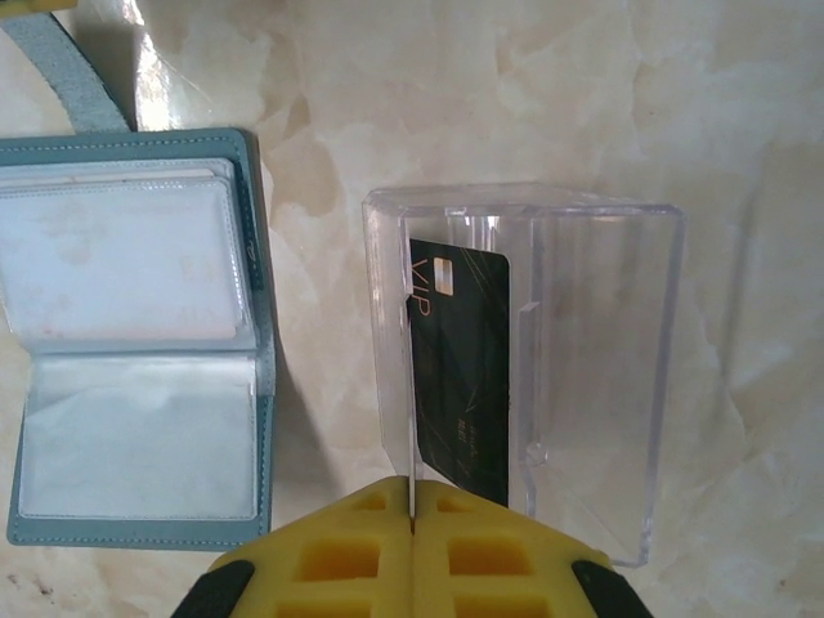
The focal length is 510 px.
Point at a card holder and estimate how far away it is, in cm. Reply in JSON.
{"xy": [135, 290], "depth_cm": 18.3}
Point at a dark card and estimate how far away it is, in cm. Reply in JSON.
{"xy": [458, 303], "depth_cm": 14.7}
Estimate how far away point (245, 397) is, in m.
0.20
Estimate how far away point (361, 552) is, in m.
0.07
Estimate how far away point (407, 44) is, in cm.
16.3
